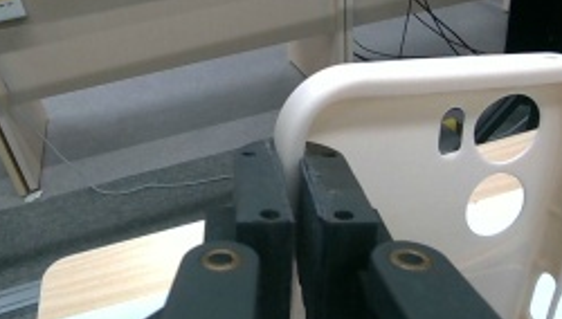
### what depth is the surface at x=136, y=248 at
No need to be exact.
0.5 metres.

### Find the real distance, not the image one, between the case at x=430, y=205 and the surface at x=136, y=248. No need to be exact.
0.4 metres.

### Tell me the distance from the camera to the surface at x=201, y=201. No need to be exact.
1.5 metres.

